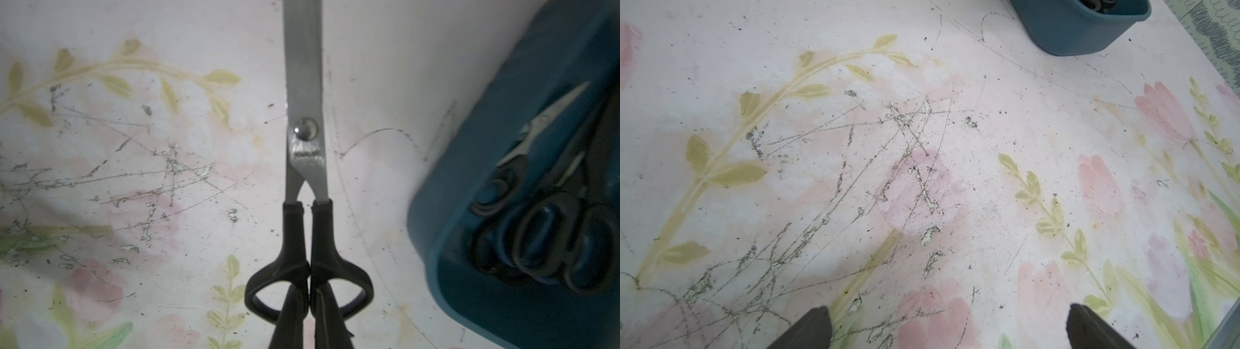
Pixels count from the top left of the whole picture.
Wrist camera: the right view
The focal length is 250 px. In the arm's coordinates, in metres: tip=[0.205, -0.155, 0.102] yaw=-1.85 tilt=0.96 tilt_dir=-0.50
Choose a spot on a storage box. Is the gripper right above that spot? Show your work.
Storage box: at (1073, 18)
Spot straight below the gripper: (911, 317)
Offset right in the picture ≈ 0.147 m
Offset up in the picture ≈ 0.266 m
Picture right, in the arm's axes = (cos(yaw), sin(yaw)) = (cos(-1.85), sin(-1.85)) = (-0.276, -0.961)
Picture up, in the arm's axes = (-sin(yaw), cos(yaw)) = (0.961, -0.276)
Move = offset right × picture right + offset up × picture up = 0.147 × (-0.276, -0.961) + 0.266 × (0.961, -0.276) = (0.215, -0.215) m
Goal = tip + move = (0.205, -0.155) + (0.215, -0.215) = (0.420, -0.370) m
Length of the move = √(0.215² + (-0.215)²) = 0.304 m
Lined up (within 0.02 m)? 0.304 ≥ 0.02, so no
